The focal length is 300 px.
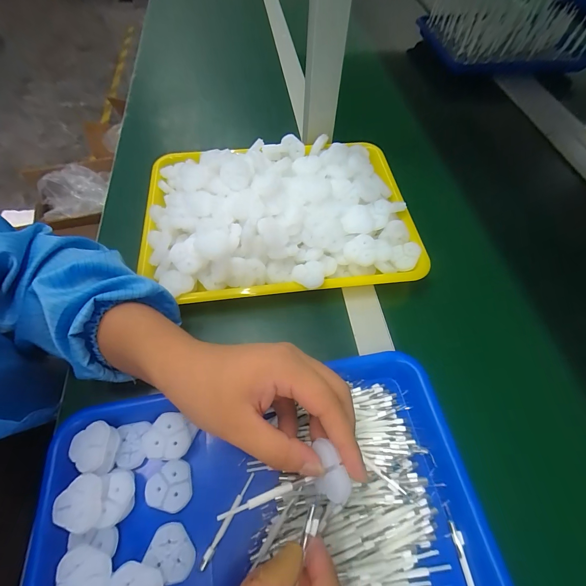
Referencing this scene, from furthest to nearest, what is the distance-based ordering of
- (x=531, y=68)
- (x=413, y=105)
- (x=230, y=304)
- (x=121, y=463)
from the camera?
1. (x=413, y=105)
2. (x=531, y=68)
3. (x=230, y=304)
4. (x=121, y=463)

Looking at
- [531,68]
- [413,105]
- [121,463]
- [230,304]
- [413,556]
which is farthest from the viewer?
[413,105]

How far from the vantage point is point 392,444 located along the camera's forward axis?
0.868 feet

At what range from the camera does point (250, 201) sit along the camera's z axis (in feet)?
1.159

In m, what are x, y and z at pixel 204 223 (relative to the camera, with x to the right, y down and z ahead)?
(-0.100, -0.079, 0.344)

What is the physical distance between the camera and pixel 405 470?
261 millimetres

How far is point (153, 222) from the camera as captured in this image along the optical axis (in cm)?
36.9

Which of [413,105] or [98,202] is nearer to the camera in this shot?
[98,202]

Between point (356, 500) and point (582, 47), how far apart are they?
3.167 ft

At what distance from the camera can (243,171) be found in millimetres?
367

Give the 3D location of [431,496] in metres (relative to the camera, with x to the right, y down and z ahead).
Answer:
(0.117, 0.172, 0.257)

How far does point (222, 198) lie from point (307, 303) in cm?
15.9

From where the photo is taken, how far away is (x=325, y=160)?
1.300ft

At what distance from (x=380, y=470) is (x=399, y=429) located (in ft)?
0.127

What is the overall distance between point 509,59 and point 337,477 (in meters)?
0.870

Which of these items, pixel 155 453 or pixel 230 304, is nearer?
pixel 155 453

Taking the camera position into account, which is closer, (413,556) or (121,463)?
(413,556)

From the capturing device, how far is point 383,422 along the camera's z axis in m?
0.271

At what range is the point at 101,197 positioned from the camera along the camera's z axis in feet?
2.319

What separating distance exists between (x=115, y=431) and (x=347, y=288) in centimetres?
26.1

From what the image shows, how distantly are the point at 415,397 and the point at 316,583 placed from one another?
0.567 ft

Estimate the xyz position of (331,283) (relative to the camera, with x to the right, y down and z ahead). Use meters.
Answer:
(0.043, -0.011, 0.340)

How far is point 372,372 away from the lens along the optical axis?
0.991 feet
